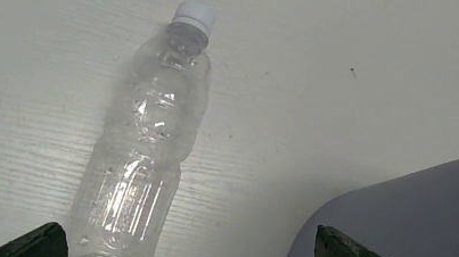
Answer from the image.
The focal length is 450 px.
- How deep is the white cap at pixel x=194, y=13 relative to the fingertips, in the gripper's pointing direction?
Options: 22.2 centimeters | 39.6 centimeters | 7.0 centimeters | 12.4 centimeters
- 22.2 centimeters
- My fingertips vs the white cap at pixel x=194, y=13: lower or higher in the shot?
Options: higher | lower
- lower
